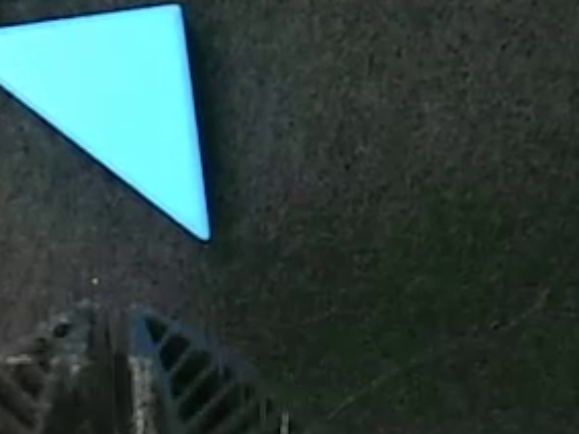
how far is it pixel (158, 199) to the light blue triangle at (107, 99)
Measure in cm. 1.6
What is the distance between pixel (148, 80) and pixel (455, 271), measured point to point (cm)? 5.6
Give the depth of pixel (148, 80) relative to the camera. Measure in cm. 13.3
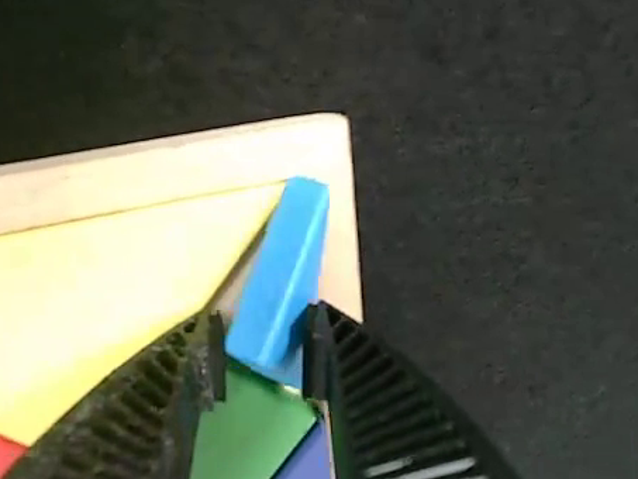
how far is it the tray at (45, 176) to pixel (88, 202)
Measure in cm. 0.9
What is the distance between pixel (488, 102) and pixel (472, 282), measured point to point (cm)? 4.4
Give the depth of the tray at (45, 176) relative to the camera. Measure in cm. 11.2
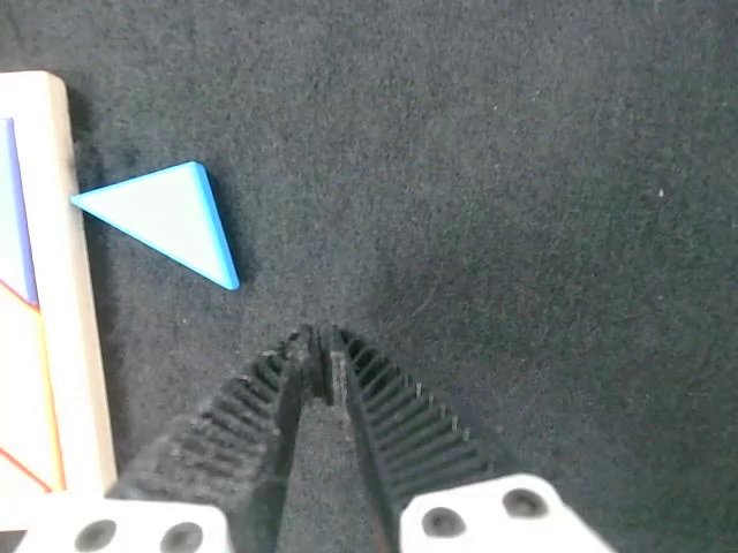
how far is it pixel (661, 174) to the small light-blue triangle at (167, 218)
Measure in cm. 13.1
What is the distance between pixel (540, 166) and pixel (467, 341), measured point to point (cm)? 5.1
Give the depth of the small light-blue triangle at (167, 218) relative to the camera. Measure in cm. 13.6
